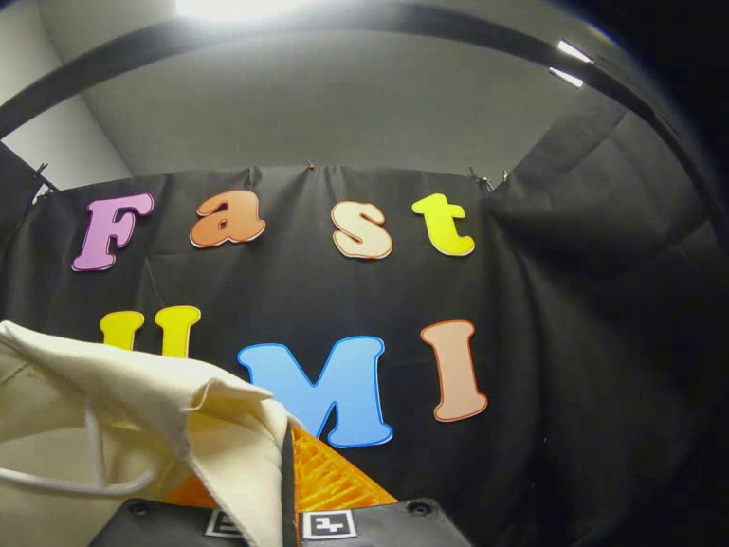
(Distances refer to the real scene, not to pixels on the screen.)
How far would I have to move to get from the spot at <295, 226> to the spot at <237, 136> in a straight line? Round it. 180 cm
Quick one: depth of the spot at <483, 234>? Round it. 102 cm
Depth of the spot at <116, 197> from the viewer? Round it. 78 cm
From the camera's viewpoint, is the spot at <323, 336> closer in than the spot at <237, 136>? yes
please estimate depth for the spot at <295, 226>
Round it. 87 cm
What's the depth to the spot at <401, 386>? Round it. 68 cm
